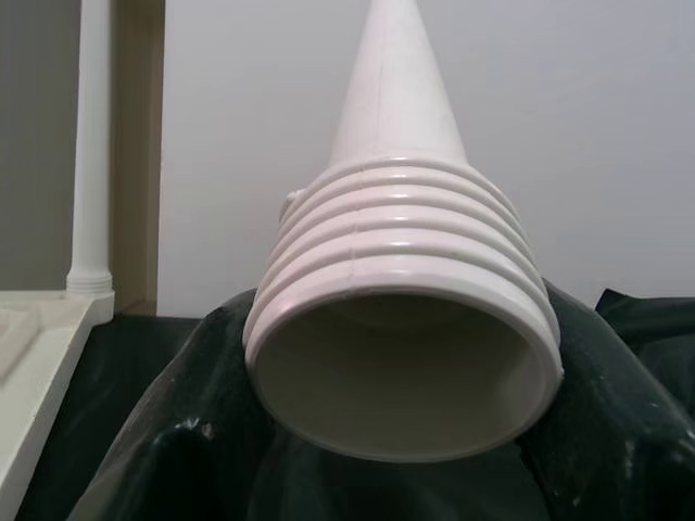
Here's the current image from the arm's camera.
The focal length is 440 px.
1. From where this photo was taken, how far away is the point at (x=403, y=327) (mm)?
approx. 88 millimeters
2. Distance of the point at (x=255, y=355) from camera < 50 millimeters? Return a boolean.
false
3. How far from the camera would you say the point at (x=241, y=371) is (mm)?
approx. 64 millimeters
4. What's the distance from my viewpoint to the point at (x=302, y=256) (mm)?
approx. 62 millimeters
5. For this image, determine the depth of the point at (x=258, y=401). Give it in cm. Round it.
approx. 7 centimeters
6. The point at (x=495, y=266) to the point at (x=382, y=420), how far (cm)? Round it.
approx. 3 centimeters
